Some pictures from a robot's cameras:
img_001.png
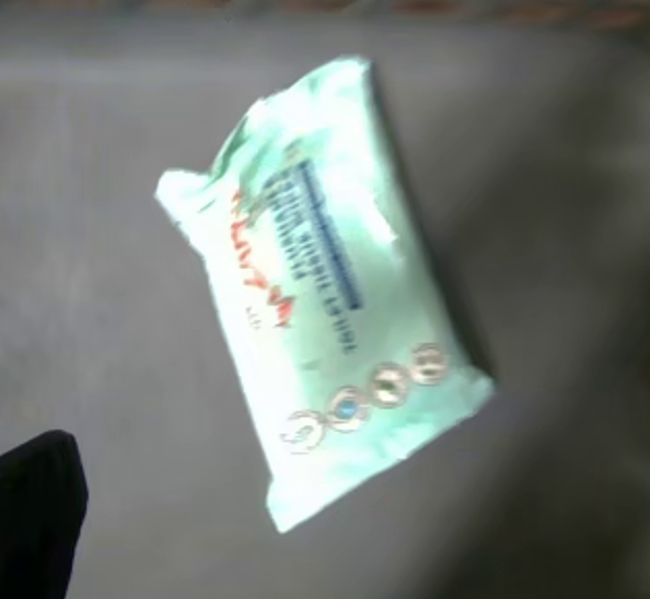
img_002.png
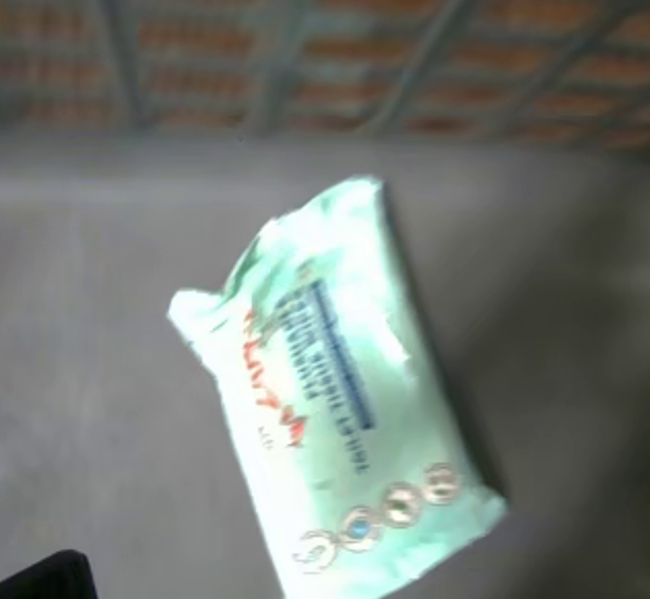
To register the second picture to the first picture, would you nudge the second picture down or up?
Up.

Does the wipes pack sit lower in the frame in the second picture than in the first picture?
Yes.

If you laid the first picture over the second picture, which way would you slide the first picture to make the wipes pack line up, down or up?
Down.

